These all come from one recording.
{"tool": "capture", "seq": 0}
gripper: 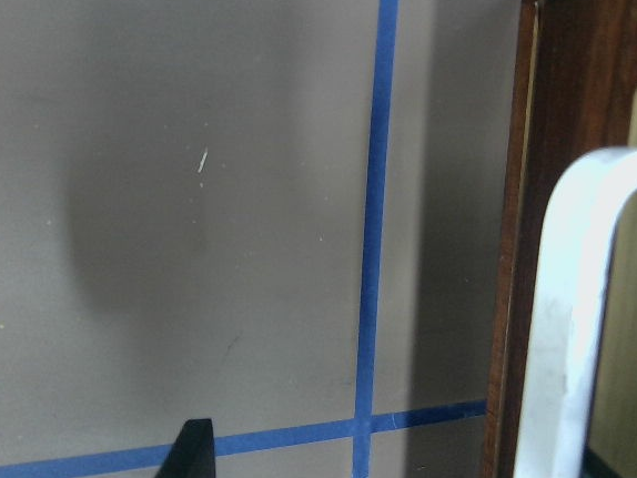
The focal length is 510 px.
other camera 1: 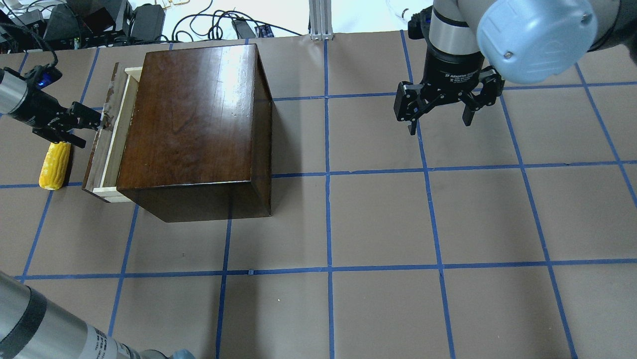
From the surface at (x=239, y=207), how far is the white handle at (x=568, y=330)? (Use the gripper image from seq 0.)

~14.8 cm

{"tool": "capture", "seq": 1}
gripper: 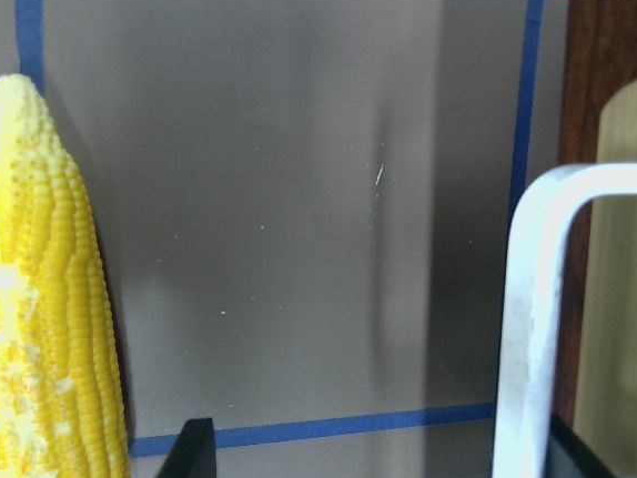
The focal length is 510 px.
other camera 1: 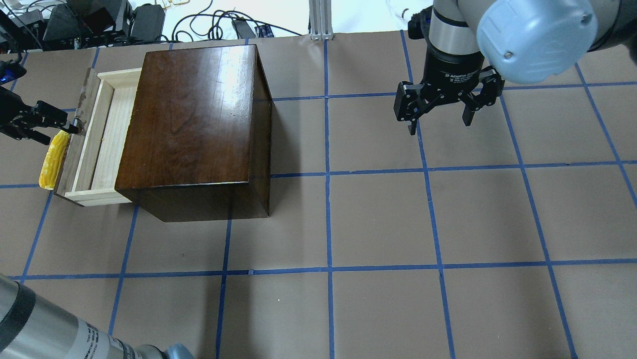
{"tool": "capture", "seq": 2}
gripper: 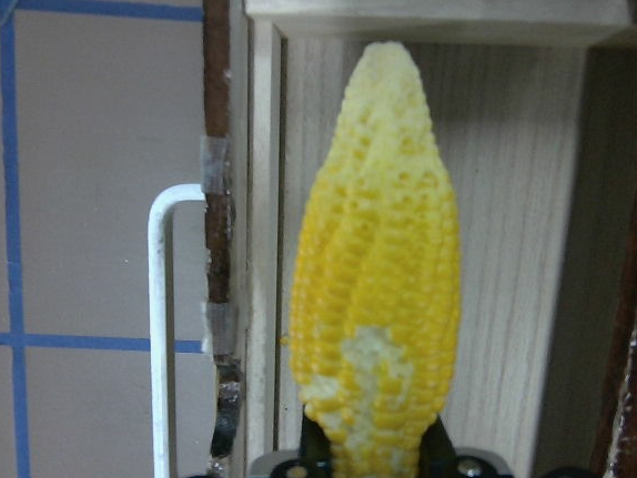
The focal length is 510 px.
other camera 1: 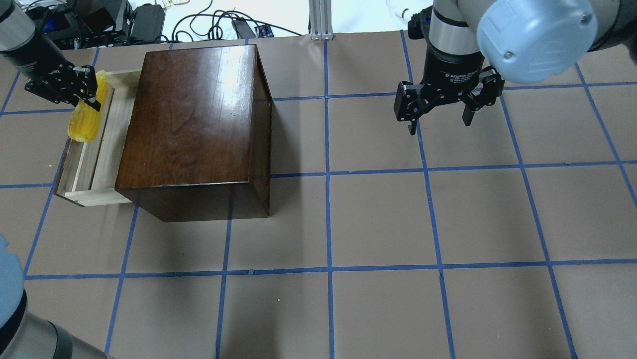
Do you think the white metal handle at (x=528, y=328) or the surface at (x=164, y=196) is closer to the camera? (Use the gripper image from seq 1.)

the white metal handle at (x=528, y=328)

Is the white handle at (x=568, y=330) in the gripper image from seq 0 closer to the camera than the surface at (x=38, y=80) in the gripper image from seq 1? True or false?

true

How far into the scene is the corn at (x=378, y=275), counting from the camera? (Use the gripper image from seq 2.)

~11.5 cm

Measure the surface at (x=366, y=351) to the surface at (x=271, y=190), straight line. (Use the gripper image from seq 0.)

~9.8 cm

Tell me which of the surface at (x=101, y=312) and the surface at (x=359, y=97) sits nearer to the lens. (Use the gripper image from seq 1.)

the surface at (x=101, y=312)

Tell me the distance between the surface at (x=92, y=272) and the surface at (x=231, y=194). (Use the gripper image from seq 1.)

~7.2 cm

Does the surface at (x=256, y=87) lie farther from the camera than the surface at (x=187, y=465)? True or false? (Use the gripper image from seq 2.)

false

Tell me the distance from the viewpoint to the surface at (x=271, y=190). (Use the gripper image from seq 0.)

~23.7 cm

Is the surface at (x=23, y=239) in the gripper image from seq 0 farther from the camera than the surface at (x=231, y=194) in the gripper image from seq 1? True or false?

false

